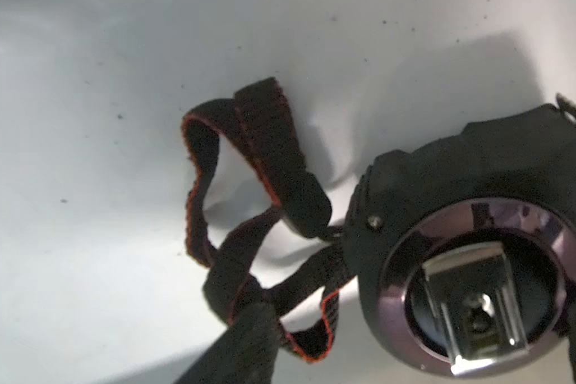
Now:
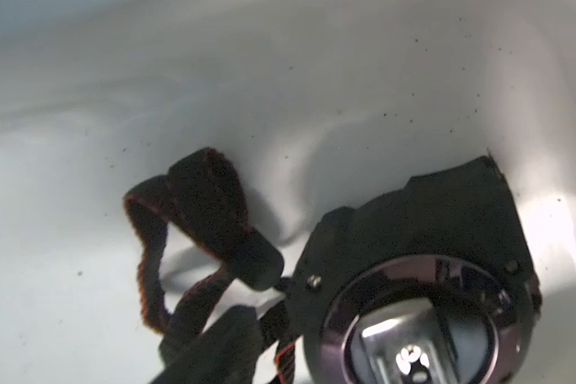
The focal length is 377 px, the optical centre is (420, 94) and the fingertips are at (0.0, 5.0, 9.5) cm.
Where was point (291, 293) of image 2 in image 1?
[349, 232]
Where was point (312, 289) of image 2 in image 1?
[373, 229]
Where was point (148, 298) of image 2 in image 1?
[193, 228]
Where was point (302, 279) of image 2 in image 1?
[361, 219]
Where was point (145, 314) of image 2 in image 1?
[189, 244]
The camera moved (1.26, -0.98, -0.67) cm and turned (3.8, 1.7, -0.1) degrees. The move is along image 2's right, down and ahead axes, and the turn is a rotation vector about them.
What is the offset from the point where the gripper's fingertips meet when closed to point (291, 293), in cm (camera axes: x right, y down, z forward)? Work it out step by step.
Match in image 1: (349, 232)
Lens distortion: small
Corrected for the turn = (349, 232) rotated by (-3.8, -1.7, 0.1) degrees = (335, 262)
Parallax in x = 335 - 291 = 44 px
Pixels from centre = 335 - 420 = -85 px
Depth = (focal length · move right - pixels from centre · move ahead) / parallax = (377 · 1.26 - (-85) · (-0.67)) / 44 = (475.02 - 56.95) / 44 = 418.07 / 44 = 9.5 cm
Right of the camera ≈ -3.2 cm
Down from the camera ≈ 4.7 cm
From the fingertips = (right, down, depth) - fingertips = (-3.2, 4.7, 9.5) - (0.0, 5.0, 9.5) = (-3.2, -0.3, 0.0) cm
Between the fingers? maybe
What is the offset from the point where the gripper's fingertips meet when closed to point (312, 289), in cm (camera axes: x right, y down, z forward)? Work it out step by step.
Match in image 1: (373, 229)
Lens distortion: small
Corrected for the turn = (373, 229) rotated by (-3.8, -1.7, 0.1) degrees = (360, 258)
Parallax in x = 360 - 312 = 48 px
Pixels from centre = 360 - 420 = -60 px
Depth = (focal length · move right - pixels from centre · move ahead) / parallax = (377 · 1.26 - (-60) · (-0.67)) / 48 = (475.02 - 40.2) / 48 = 434.82 / 48 = 9.1 cm
Right of the camera ≈ -2.6 cm
Down from the camera ≈ 4.4 cm
From the fingertips = (right, down, depth) - fingertips = (-2.6, 4.4, 9.1) - (0.0, 5.0, 9.5) = (-2.6, -0.6, -0.4) cm
Between the fingers? maybe
